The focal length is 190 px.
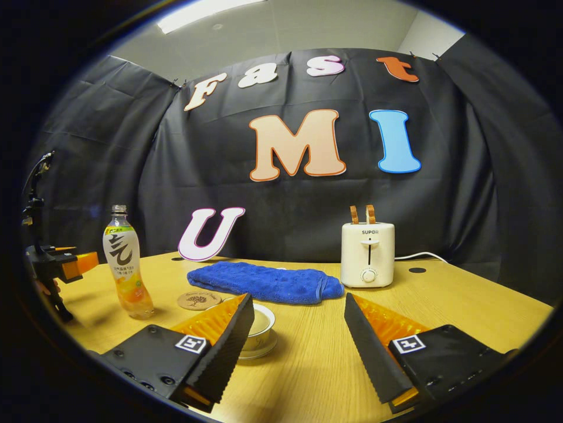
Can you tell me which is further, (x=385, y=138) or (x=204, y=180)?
(x=204, y=180)

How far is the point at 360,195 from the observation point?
677 millimetres

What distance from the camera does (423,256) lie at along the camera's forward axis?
0.576 m

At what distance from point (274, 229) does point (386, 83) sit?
97.5cm

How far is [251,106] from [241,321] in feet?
3.275

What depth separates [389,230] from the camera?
14.58 inches

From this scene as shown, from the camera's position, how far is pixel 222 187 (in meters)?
0.898

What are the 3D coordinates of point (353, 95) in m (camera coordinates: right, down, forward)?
(0.304, -0.603, 0.654)

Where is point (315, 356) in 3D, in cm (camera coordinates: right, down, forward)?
(3.6, 20.9, 16.7)

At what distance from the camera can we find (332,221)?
2.365 feet

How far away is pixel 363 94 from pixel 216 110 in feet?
2.624

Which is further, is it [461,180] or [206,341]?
[461,180]

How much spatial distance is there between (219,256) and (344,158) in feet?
2.531

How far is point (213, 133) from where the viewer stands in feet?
2.977

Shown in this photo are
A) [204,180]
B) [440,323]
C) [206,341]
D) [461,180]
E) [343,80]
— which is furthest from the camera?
[204,180]

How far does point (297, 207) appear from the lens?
0.761 m

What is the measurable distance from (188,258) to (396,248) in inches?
34.38

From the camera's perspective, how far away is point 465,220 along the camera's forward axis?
1.600 ft

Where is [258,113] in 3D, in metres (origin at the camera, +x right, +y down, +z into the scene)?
(-0.127, -0.538, 0.798)

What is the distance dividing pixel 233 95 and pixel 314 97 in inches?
19.32

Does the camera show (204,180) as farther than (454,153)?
Yes

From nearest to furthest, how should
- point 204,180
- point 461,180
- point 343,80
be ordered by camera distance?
point 461,180, point 343,80, point 204,180

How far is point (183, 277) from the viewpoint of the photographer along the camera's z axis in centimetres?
50.6
